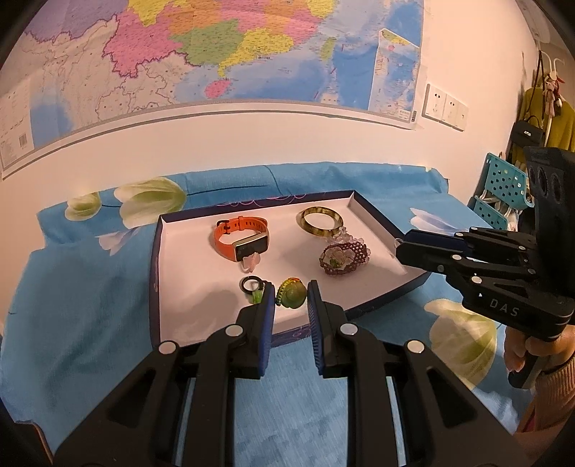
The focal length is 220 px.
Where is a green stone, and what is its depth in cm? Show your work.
Pixel: (294, 294)
Edges: (292, 308), (296, 281)
Apparent size = √((296 − 292)² + (308 − 281)²) = 27 px
True size ≈ 1.5 cm
Distance = focal length × true size / apparent size = 220 × 1.5 / 27 = 12.2 cm
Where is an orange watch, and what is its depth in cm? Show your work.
Pixel: (254, 244)
Edges: (214, 244), (268, 232)
Apparent size = √((268 − 214)² + (244 − 232)²) = 55 px
True size ≈ 6.2 cm
Distance = focal length × true size / apparent size = 220 × 6.2 / 55 = 24.8 cm
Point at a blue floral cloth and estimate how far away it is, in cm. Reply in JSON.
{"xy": [294, 415], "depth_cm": 12.2}
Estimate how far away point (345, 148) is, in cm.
39.9
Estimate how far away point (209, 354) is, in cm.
6.4
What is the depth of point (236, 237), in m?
0.270
